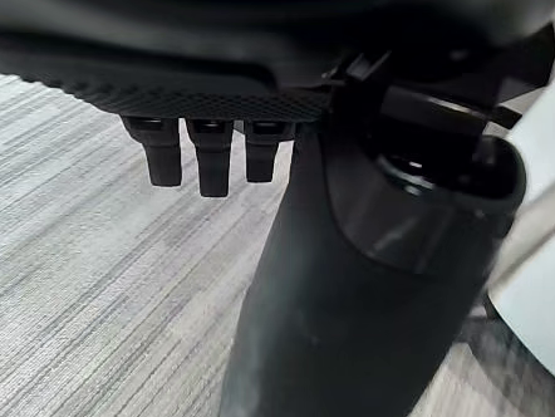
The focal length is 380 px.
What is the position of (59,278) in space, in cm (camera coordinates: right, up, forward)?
(-32.0, -10.2, 55.1)

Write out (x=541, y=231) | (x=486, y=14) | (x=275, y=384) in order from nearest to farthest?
(x=486, y=14) → (x=275, y=384) → (x=541, y=231)

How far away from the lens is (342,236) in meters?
0.06

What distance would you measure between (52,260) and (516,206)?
0.63 meters

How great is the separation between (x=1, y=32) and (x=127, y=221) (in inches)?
23.73

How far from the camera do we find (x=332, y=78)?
0.06 m

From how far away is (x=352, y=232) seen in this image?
6.2cm

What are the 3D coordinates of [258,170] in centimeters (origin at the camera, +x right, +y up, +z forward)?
(-0.8, 1.5, 14.4)

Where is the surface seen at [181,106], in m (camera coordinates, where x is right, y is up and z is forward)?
(-0.018, 0.020, 0.071)

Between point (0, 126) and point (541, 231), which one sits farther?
point (0, 126)

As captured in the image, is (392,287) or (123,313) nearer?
(392,287)

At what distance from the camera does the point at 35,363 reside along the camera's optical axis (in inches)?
19.45

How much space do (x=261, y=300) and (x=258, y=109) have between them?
38 millimetres

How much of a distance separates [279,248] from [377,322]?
2.2 cm

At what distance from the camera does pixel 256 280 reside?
0.09 m

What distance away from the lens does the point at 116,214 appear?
2.034 ft

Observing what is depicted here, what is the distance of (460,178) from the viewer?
0.06 m

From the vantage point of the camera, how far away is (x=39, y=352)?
0.50 meters

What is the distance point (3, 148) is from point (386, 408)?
2.561 feet

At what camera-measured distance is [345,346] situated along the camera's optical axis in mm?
70

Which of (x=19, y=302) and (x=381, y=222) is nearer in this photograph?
(x=381, y=222)

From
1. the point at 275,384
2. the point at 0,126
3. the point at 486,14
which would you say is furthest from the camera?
the point at 0,126

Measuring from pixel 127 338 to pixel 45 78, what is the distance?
53.6 cm
